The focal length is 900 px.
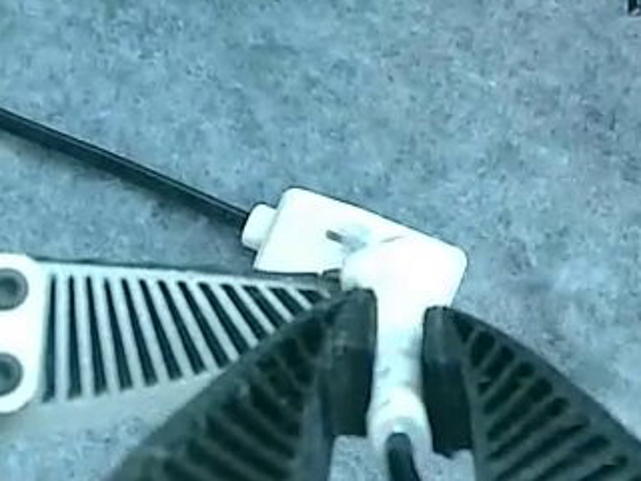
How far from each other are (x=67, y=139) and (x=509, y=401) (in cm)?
18.5

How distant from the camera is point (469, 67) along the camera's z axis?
245mm

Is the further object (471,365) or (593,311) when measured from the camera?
(593,311)

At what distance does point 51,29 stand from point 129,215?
0.188ft

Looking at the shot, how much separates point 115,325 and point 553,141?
0.448 feet

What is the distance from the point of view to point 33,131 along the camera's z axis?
0.264 metres

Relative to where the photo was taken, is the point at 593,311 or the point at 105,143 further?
the point at 105,143

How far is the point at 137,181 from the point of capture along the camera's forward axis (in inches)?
10.18

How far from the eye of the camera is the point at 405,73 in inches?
9.74

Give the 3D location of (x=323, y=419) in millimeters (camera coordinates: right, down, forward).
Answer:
(1, 21, 111)

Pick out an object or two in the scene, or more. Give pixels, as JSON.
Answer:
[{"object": "white two-prong plug", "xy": [367, 263]}]

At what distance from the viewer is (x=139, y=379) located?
5.82 inches

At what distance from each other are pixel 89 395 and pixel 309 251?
0.308 feet

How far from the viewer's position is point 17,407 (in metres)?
0.140

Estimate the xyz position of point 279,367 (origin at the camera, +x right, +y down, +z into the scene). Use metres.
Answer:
(-0.005, 0.015, 0.114)

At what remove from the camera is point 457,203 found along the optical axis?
0.244 meters

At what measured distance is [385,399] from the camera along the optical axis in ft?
0.395
